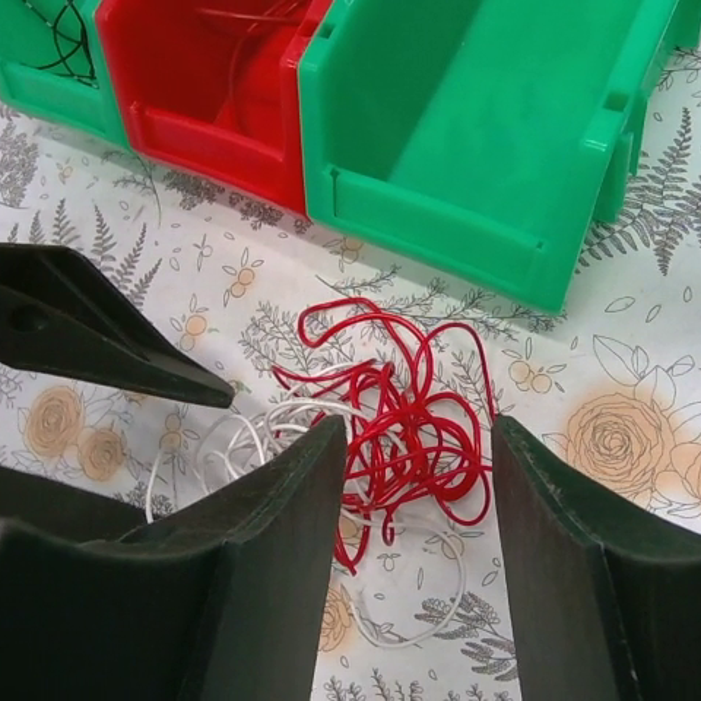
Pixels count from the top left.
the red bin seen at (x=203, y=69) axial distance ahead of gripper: 233mm
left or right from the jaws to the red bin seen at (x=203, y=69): left
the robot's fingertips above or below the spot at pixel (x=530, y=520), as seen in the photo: above
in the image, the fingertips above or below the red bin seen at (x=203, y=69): below
